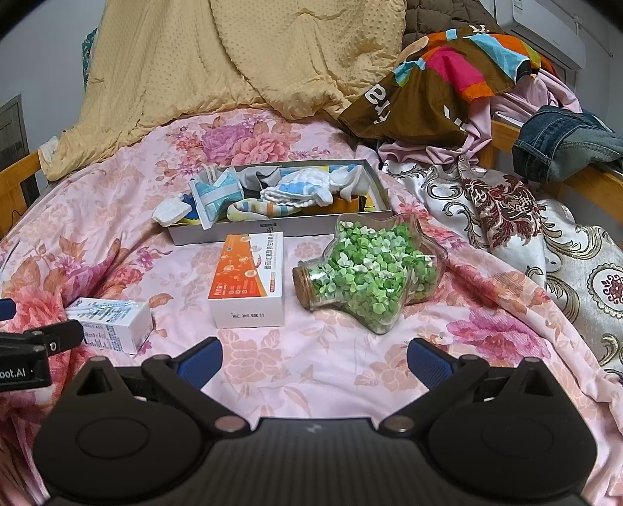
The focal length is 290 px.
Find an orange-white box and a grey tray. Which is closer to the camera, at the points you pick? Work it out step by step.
Orange-white box: pixel (249, 283), depth: about 30.0 cm
Grey tray: pixel (272, 226), depth: about 42.2 cm
Compare the depths: 30.0 < 42.2
Closer to the camera: orange-white box
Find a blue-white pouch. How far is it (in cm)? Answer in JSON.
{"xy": [214, 194], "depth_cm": 39.7}
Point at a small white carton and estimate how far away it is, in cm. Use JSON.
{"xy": [113, 320], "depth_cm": 24.6}
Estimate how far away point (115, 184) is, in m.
0.510
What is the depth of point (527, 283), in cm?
26.7
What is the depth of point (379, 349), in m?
0.287
